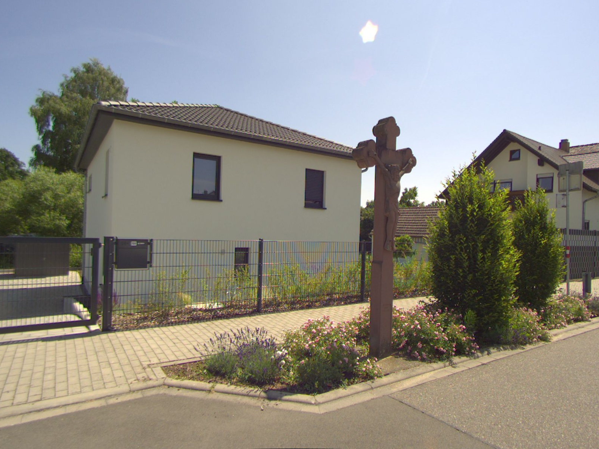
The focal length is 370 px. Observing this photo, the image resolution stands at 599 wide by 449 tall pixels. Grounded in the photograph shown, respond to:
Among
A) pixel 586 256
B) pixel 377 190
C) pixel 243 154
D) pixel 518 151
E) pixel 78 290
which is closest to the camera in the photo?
pixel 377 190

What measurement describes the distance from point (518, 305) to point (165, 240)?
893cm

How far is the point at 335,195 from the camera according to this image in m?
14.3

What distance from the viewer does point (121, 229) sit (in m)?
10.1

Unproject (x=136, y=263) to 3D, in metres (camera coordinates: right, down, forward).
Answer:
(-2.39, 0.56, 5.39)

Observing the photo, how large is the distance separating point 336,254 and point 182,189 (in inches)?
247

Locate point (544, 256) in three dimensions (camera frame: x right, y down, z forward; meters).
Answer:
(4.71, 0.60, 7.08)

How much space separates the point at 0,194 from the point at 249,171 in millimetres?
26616

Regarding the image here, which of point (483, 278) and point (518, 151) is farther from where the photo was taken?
point (518, 151)

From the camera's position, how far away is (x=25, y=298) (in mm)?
14827

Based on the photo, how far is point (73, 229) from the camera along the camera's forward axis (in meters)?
29.4

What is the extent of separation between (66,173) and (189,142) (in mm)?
25988

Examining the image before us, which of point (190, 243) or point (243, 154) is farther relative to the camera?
point (243, 154)

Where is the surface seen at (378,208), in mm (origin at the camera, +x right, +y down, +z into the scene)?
(987, -185, 4596)

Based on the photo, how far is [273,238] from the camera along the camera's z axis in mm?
12750

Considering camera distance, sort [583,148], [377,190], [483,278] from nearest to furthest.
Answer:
1. [377,190]
2. [483,278]
3. [583,148]

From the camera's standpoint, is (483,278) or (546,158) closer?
(483,278)

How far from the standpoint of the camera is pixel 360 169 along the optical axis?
451 cm

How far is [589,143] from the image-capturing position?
30.8 m

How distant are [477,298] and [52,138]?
4277cm

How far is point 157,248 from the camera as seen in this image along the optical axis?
10627 mm

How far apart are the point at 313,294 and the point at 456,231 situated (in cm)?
373

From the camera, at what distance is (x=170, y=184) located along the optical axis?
35.4 feet
